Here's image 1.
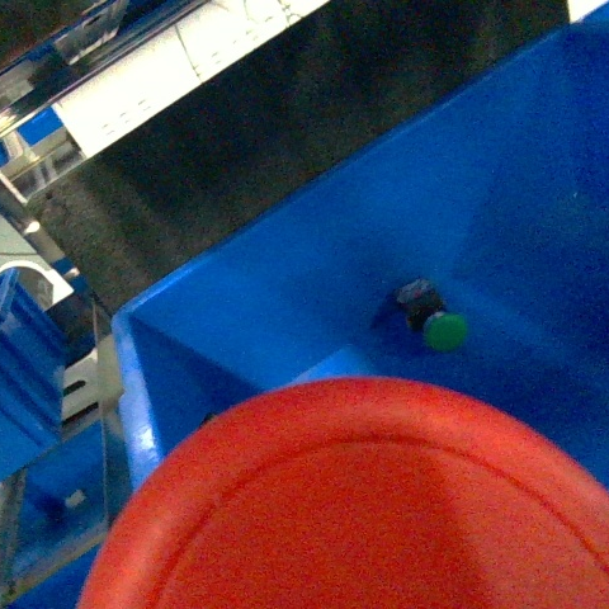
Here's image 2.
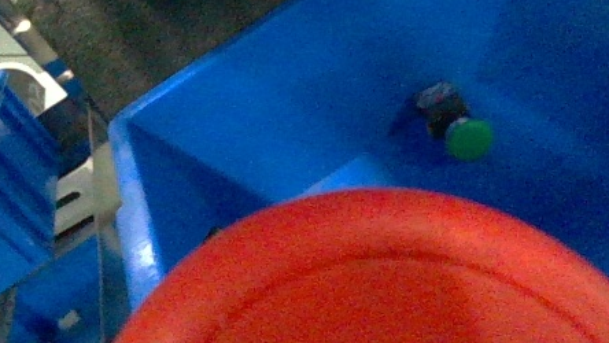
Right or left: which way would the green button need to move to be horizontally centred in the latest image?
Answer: left
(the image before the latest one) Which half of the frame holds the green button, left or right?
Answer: right
